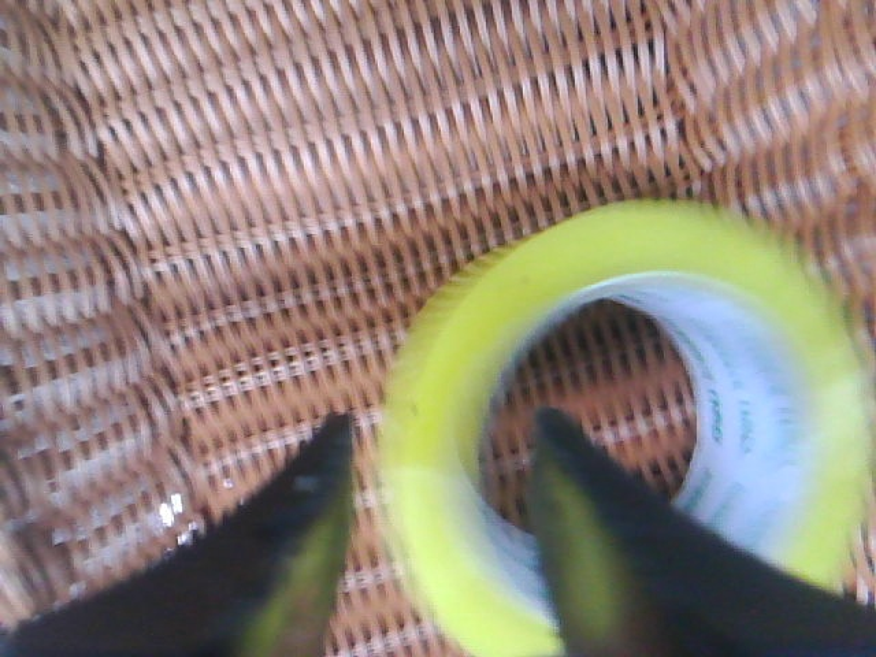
By how much should the gripper move forward to bring its tips level with the brown wicker basket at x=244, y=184? Use inches. 4.0 in
How far must I translate sideways so my jaws align with the brown wicker basket? Use inches. 2.2 in left
In the wrist camera image, does the gripper need to move up or down to point straight at the brown wicker basket? up
